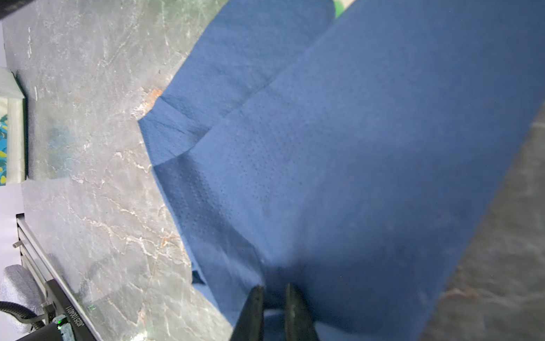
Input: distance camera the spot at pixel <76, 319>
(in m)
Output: 0.296 m
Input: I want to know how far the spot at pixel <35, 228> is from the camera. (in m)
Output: 0.382 m
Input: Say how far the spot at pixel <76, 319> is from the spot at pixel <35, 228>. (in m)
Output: 0.183 m
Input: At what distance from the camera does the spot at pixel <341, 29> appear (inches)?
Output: 2.8 in
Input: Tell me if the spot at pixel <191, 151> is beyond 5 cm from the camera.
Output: Yes
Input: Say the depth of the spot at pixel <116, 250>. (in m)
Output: 0.206 m
